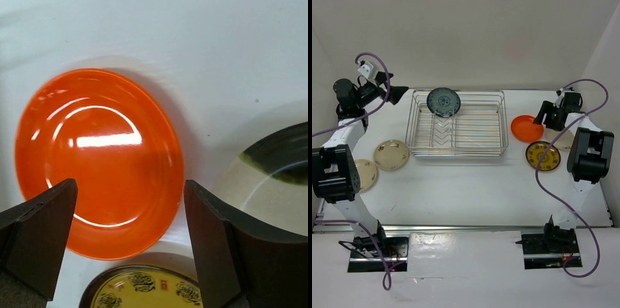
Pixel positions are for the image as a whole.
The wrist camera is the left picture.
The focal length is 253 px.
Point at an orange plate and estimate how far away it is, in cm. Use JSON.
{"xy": [99, 154], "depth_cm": 20.7}
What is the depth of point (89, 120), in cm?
20.4
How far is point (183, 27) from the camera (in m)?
0.169
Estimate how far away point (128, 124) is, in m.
0.193
